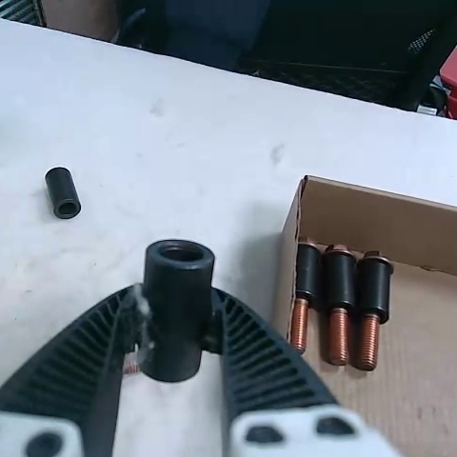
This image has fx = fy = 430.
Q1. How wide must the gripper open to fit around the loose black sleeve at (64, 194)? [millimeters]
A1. 18 mm

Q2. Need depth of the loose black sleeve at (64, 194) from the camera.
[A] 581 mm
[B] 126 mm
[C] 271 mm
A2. [C] 271 mm

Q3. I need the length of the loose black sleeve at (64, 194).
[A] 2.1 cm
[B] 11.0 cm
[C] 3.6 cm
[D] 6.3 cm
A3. [C] 3.6 cm

